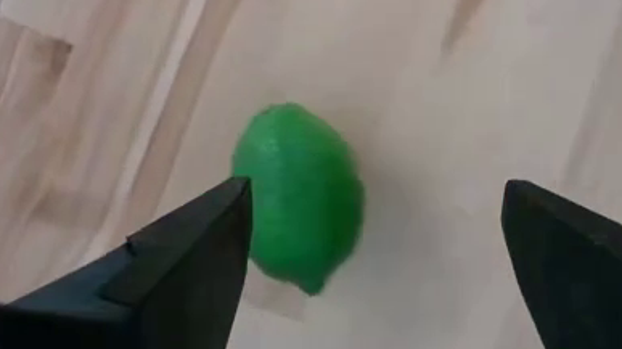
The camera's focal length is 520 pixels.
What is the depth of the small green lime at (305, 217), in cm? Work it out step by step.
True size ≈ 6.5 cm
Endpoints: (282, 105), (320, 290)
Size in the image = √((320 − 282)² + (290 − 105)²) = 189 px
Depth = focal length × true size / size in the image = 520 × 6.5 / 189 = 17.9 cm
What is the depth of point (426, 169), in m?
0.233
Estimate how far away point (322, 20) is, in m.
0.229
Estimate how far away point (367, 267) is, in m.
0.230
